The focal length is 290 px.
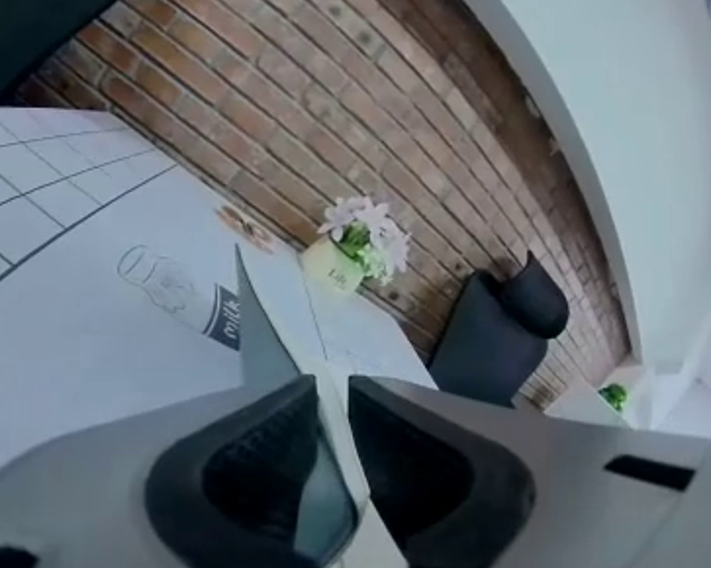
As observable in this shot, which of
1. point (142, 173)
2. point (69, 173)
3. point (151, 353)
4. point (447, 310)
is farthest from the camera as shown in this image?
point (447, 310)

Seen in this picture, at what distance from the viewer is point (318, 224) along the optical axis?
2.184 feet

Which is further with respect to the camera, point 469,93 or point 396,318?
point 396,318

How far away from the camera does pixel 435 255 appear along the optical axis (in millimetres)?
805

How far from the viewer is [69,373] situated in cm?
12.0

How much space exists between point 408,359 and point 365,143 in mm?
467

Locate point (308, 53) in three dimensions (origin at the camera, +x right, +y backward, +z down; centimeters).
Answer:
(-8.9, -47.8, -46.4)

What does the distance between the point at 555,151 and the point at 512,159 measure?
19.0 centimetres

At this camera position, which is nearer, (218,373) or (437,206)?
(218,373)

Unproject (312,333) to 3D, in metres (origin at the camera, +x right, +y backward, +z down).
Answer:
(-0.056, -0.388, 0.067)

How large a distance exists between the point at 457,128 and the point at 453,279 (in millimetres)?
427

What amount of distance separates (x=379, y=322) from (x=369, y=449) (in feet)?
1.811

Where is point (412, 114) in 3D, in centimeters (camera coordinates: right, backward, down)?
(13.8, -60.0, -38.3)

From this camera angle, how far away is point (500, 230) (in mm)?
833

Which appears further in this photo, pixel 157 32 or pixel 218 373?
pixel 157 32

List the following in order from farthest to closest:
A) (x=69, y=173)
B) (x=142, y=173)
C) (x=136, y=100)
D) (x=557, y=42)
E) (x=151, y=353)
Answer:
(x=557, y=42), (x=136, y=100), (x=142, y=173), (x=69, y=173), (x=151, y=353)

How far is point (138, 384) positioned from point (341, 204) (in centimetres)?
43.9

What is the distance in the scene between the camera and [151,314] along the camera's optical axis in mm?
201

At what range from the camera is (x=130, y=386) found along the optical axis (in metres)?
0.148

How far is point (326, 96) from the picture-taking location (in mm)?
531

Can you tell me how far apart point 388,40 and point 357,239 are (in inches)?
17.75

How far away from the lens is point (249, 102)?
495 millimetres

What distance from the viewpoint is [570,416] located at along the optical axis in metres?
1.153
